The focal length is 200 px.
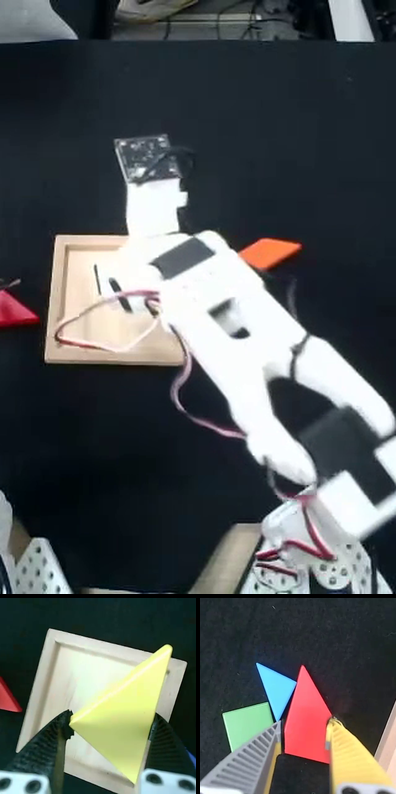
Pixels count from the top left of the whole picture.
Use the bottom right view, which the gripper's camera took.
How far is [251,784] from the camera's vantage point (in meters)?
0.080

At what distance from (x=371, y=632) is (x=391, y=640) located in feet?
0.060

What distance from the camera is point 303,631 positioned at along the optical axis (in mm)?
165

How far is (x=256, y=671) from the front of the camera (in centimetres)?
16.1

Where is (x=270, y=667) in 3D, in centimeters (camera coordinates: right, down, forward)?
(-2.2, -2.3, 16.2)

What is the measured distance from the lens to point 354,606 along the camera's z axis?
16.9 cm

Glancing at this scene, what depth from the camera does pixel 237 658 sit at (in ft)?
0.522

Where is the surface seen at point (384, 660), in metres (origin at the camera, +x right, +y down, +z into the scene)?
(0.072, -0.030, 0.171)

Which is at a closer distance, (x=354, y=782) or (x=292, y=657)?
(x=354, y=782)

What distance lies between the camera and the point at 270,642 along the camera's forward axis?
6.37 inches

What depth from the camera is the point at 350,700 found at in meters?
0.168

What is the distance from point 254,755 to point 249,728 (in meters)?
0.056

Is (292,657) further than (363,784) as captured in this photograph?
Yes

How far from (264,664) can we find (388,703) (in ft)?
0.351

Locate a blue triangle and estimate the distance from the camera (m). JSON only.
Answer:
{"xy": [275, 687], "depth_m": 0.154}

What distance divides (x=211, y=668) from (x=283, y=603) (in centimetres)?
7.6

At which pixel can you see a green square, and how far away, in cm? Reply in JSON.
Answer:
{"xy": [247, 725], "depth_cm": 15.1}

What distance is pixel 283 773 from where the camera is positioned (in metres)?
0.162

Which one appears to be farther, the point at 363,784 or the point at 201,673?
the point at 201,673
